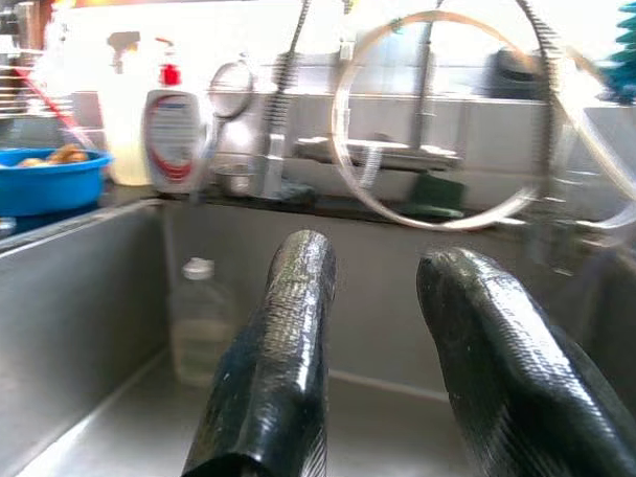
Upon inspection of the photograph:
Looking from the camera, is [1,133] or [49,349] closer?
[49,349]

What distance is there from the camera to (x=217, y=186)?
0.52 metres

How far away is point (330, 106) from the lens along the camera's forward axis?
456 mm

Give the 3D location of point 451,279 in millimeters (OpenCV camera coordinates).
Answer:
(25, 8, 80)

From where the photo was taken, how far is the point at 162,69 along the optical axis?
0.51 m

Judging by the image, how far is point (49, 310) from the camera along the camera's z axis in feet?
1.31

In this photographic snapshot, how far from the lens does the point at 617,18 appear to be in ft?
1.00

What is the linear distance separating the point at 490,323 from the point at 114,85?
0.60 m

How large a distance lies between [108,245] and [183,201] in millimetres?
104

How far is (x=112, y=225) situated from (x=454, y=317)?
18.34 inches

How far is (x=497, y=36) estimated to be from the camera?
0.40 meters

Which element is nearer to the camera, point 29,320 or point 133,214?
point 29,320

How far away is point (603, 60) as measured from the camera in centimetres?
30.6

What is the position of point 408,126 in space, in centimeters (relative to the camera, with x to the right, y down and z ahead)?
(10.6, -13.1, 48.8)

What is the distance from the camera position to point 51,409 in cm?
41.5

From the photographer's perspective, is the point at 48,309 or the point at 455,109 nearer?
the point at 48,309

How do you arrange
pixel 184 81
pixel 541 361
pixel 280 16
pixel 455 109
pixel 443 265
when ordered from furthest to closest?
pixel 280 16 > pixel 184 81 > pixel 455 109 > pixel 443 265 > pixel 541 361

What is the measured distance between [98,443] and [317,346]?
1.518 feet

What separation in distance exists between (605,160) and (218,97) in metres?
0.43

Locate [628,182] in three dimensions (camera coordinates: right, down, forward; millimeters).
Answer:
(270, -49, 363)

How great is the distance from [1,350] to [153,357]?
0.668 feet

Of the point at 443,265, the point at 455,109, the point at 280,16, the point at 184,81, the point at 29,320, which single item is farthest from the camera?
the point at 280,16

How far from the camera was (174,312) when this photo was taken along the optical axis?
49.4cm
